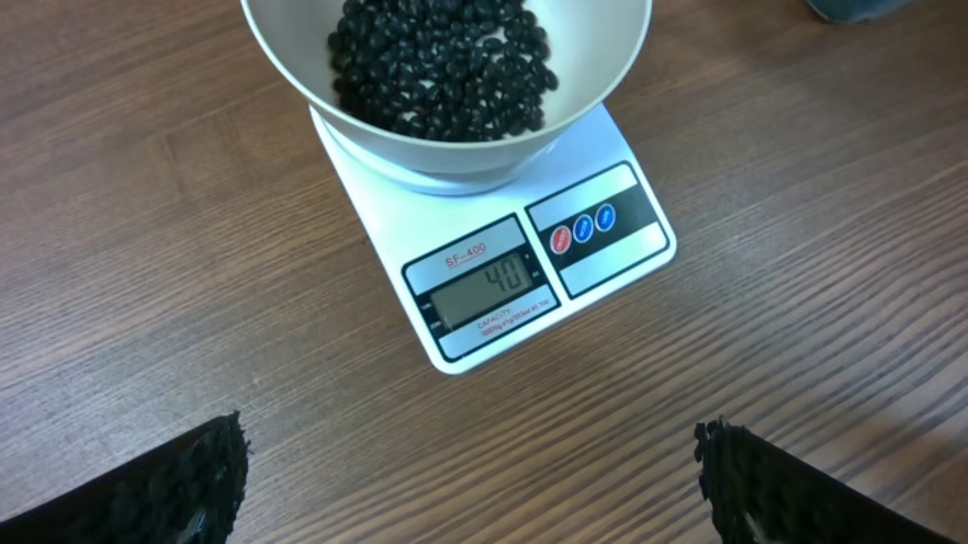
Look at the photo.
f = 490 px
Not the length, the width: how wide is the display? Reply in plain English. 19 millimetres wide.
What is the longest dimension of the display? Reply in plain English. That's around 50 millimetres.
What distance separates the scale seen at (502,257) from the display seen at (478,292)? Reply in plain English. It's about 22 millimetres.
